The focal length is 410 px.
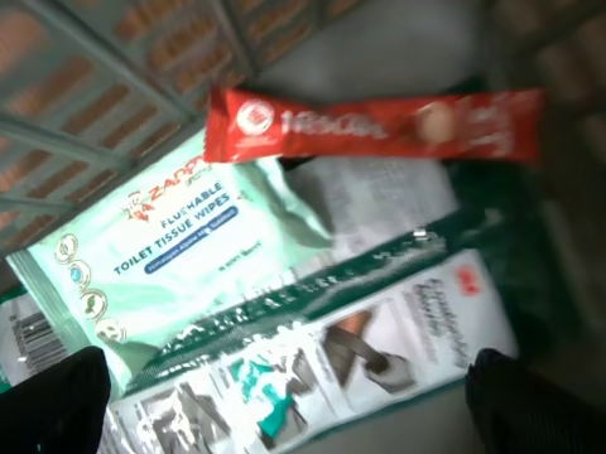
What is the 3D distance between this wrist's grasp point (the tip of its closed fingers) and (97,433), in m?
0.044

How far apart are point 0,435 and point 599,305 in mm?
239

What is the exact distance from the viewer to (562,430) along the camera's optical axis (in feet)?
0.217

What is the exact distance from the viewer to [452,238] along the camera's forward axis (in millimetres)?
198

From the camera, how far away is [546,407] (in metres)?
0.070

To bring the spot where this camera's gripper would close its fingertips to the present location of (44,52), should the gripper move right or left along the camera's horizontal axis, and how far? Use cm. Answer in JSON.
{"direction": "left", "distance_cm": 6.0}

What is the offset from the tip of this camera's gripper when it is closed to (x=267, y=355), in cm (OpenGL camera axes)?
(-1.3, -2.9, -10.4)

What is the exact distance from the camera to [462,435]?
0.687 ft

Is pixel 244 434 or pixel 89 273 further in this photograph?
pixel 244 434

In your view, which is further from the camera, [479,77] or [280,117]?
[479,77]

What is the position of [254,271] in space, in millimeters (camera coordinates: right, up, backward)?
(-22, -20, -180)

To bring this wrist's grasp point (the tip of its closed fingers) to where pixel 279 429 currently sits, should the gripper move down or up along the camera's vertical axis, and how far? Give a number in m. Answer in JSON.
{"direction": "down", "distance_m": 0.068}

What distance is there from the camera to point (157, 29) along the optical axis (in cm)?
12.0

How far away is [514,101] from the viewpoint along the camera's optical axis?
0.192 m

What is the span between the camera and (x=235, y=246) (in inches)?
6.96

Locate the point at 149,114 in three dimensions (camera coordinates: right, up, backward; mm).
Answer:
(-60, 44, -159)

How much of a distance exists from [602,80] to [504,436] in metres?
0.156

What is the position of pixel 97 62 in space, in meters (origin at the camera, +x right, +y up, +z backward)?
(-0.060, 0.048, -0.116)

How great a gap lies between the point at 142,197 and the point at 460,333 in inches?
6.43

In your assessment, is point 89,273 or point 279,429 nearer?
point 89,273

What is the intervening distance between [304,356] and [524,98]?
0.159m

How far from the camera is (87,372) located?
0.277 ft

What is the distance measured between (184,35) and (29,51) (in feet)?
0.159

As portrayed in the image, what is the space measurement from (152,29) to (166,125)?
0.197 feet

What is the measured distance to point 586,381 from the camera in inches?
8.13
